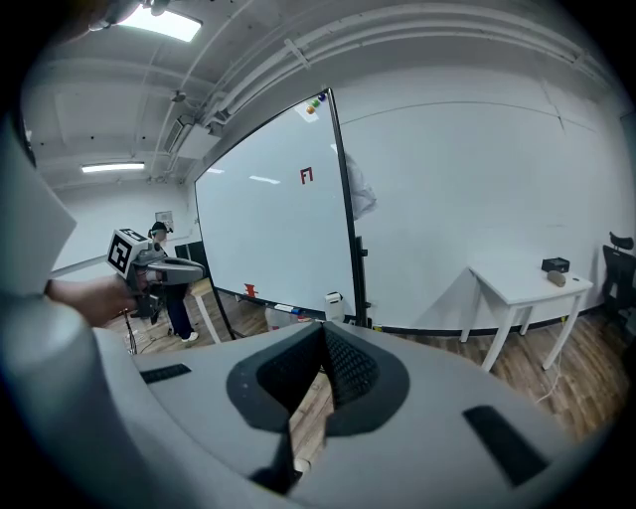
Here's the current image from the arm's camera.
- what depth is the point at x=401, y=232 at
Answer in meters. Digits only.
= 1.213
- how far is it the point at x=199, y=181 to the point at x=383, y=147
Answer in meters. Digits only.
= 1.554
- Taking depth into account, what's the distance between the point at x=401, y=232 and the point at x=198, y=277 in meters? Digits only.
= 1.377
